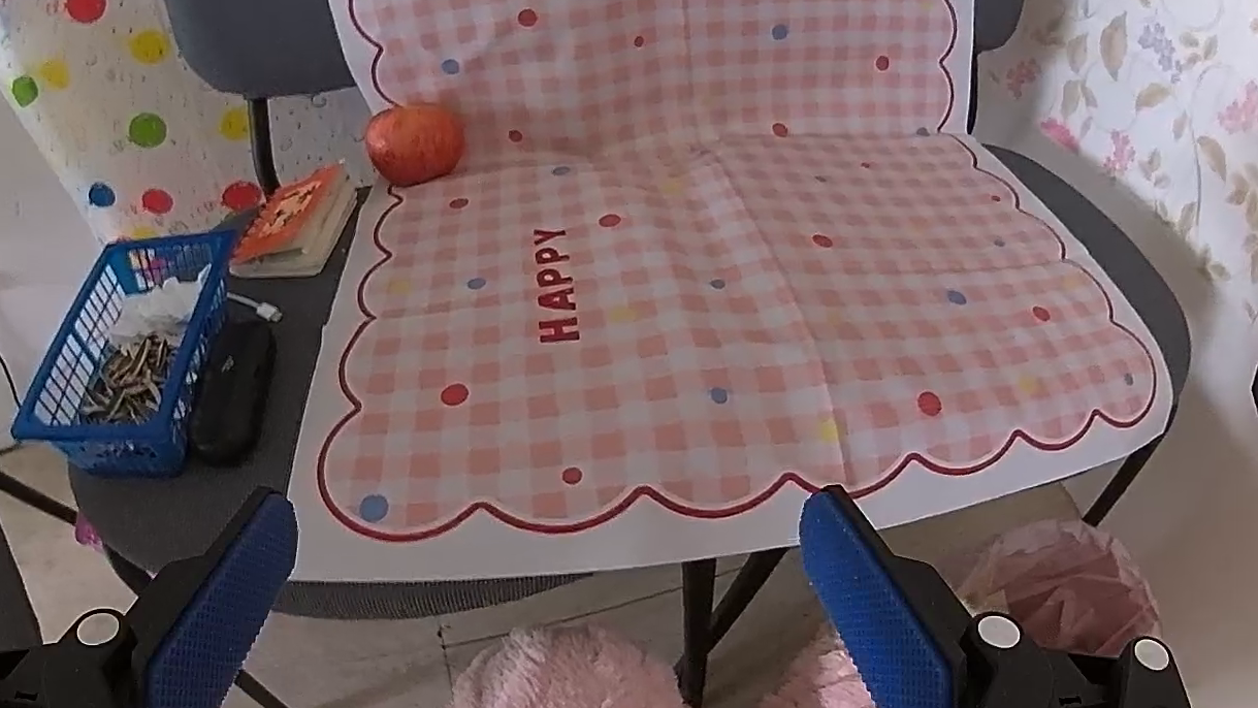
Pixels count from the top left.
Of the pink checked cloth and the black case, the one in front from the camera's view is the black case.
Looking through the camera, the book is about 43.5cm away.
The width of the orange fruit is 8.4cm.
